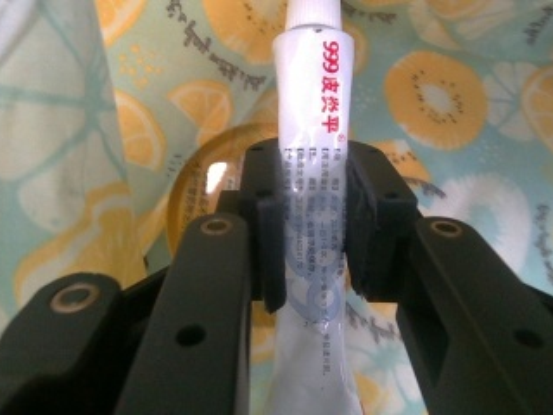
Please report the distance between the lens and the white tube at <311, 173>. Reply in plain English. Answer: Maybe 8.9 cm.
Please report the distance between the lens and point <527, 156>. Reply in plain English. Answer: Maybe 16.4 cm.
Please report the distance between the lens and point <337, 384>. Reply in plain English. Answer: Maybe 8.7 cm.
Please report the distance between the lens and point <481, 140>. Reply in plain English. Answer: Maybe 16.4 cm.
Please report the distance between the lens and point <464, 350>. Reply in plain English. Answer: Maybe 5.7 cm.
Please report the distance between the lens and point <303, 241>. Reply in plain English. Answer: Maybe 8.9 cm.
How far away does point <406, 95> sit from the point where this was shot? Reply in plain English. Answer: That's 16.6 cm.
Find the distance between point <320, 21> and the camera. Reply in plain English. Answer: Looks like 9.0 cm.
